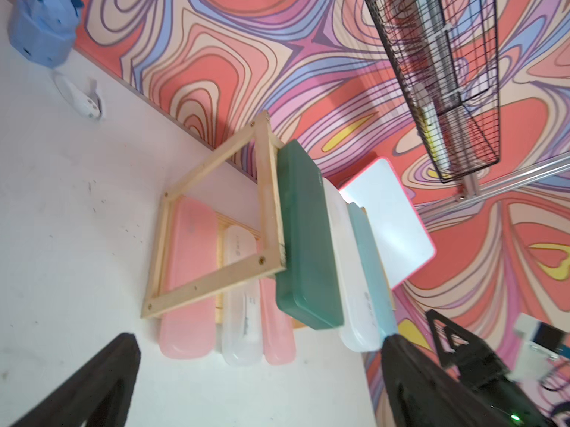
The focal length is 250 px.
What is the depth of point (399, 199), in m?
0.672
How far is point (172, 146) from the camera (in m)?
0.482
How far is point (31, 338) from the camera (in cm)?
24.1
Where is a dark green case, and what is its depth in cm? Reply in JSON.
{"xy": [307, 286], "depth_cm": 20.2}
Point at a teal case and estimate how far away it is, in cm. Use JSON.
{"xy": [371, 264], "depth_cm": 38.7}
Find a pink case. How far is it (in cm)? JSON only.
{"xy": [187, 331], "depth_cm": 32.5}
